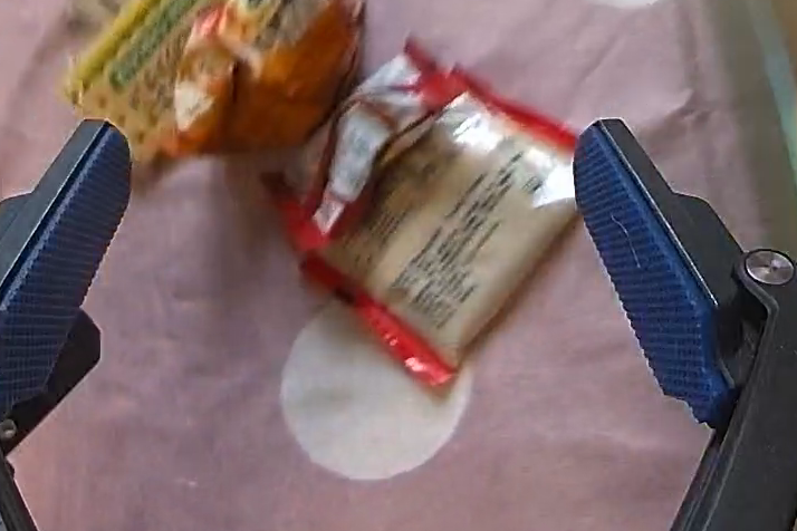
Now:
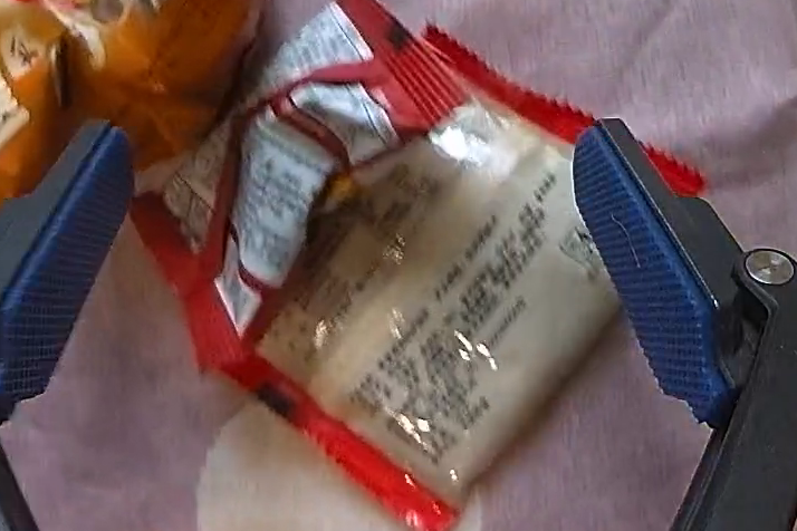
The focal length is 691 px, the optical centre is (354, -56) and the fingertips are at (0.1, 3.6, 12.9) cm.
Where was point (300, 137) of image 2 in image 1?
[371, 116]
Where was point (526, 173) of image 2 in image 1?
[505, 148]
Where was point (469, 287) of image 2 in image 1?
[466, 212]
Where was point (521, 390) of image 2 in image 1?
[498, 279]
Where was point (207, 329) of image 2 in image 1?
[306, 248]
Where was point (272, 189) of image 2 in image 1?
[354, 145]
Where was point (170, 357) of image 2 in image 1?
[278, 271]
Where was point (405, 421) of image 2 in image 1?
[423, 300]
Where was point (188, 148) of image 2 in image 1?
[304, 138]
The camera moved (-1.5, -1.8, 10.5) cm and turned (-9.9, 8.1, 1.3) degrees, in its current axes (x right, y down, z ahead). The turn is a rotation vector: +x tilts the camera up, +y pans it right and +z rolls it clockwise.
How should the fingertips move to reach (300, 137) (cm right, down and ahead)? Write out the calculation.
In image 1: (371, 116)
Lens distortion: small
Without the rotation = (371, 116) rotated by (9.9, -8.1, -1.3) degrees = (276, -6)
Disparity in y = -6 - 137 = -143 px
Pixels from centre = -6 - (-56) = 50 px
Depth = (focal length * move down - pixels from centre * move ahead) / disparity = (691 * (-1.8) - 50 * 10.5) / (-143) = (-1243.8 - 525) / (-143) = -1768.8 / (-143) = 12.4 cm
Right of the camera = (x - centre x) * depth / focal length = (300 - 354) * 12.4 / 691 = -1.0 cm
Down from the camera = (y - centre y) * depth / focal length = (137 - (-56)) * 12.4 / 691 = 3.5 cm
From the fingertips = (right, down, depth) - fingertips = (-1.0, 3.5, 12.4) - (0.1, 3.6, 12.9) = (-1.1, -0.1, -0.5) cm
Between the fingers? yes
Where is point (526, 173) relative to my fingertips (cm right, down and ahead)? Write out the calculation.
In image 1: (505, 148)
Lens distortion: large, but it mostly cancels out here
Without the rotation = (505, 148) rotated by (9.9, -8.1, -1.3) degrees = (404, 18)
Disparity in y = 18 - 173 = -155 px
Pixels from centre = 18 - (-56) = 74 px
Depth = (focal length * move down - pixels from centre * move ahead) / disparity = (691 * (-1.8) - 74 * 10.5) / (-155) = (-1243.8 - 777) / (-155) = -2020.8 / (-155) = 13.0 cm
Right of the camera: about 3.4 cm
Down from the camera: about 4.6 cm
From the fingertips = (right, down, depth) - fingertips = (3.4, 4.6, 13.0) - (0.1, 3.6, 12.9) = (3.3, 1.0, 0.1) cm
Between the fingers? maybe
